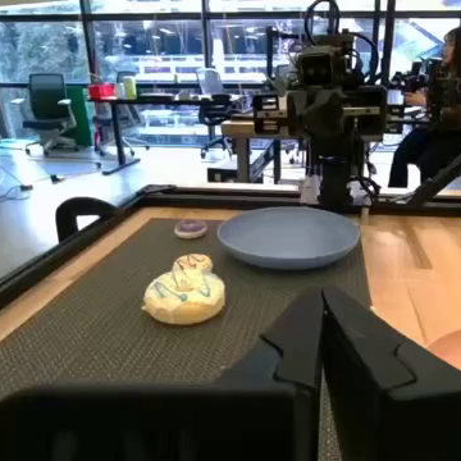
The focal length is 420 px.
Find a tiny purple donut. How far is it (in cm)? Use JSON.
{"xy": [190, 228], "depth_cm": 66.8}
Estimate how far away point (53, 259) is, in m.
0.546
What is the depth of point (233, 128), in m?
2.188
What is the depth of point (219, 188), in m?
0.871
